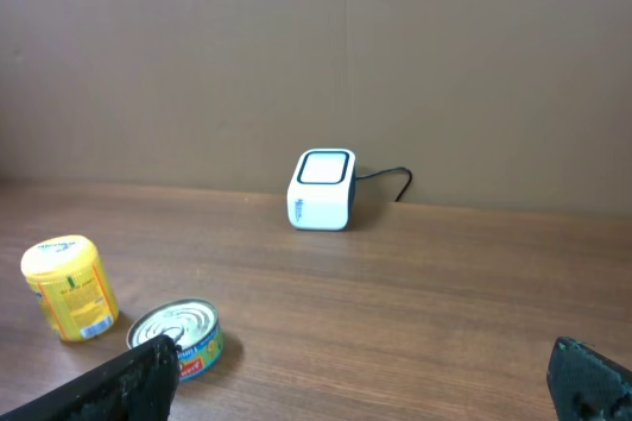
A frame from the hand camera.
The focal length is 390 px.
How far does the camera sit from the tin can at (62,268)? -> Estimated at 33.5 cm.
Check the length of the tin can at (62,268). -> It comes to about 9.9 cm.
